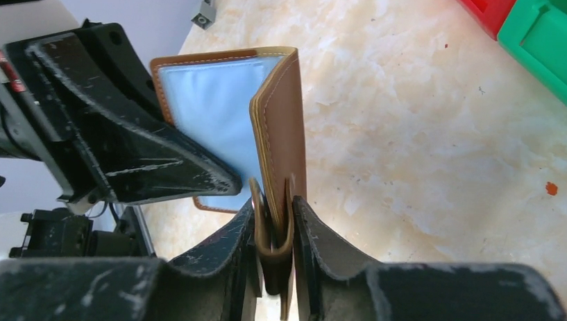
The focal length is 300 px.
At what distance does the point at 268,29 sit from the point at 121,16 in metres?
0.365

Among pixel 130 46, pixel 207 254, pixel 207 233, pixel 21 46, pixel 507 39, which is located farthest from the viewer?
pixel 207 233

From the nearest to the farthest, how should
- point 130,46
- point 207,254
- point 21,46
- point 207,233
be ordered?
point 207,254 < point 21,46 < point 130,46 < point 207,233

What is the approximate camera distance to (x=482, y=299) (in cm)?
3.1

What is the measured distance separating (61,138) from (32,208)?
2.256 ft

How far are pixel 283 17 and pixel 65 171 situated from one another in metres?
0.316

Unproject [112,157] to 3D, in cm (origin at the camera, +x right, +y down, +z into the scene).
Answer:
(-10.3, -0.2, 17.9)

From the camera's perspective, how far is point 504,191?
0.172 m

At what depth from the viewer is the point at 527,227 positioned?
6.33 inches

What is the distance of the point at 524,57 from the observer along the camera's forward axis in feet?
0.507

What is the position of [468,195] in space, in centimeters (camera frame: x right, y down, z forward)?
(11.5, 2.2, 18.5)

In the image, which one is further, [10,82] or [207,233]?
[207,233]

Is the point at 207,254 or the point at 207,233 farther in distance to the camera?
the point at 207,233

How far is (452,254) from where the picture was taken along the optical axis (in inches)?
7.17

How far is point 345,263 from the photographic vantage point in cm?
6.9

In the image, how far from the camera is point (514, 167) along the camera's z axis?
0.172 m

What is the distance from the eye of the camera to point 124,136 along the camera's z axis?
0.172m

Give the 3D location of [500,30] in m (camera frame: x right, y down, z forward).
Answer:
(0.120, -0.072, 0.163)

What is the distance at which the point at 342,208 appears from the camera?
247 mm

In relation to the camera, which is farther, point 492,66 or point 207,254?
point 492,66

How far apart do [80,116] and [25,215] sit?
0.335m

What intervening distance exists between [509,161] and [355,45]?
17.1 cm

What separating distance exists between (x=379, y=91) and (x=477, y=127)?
8.4cm
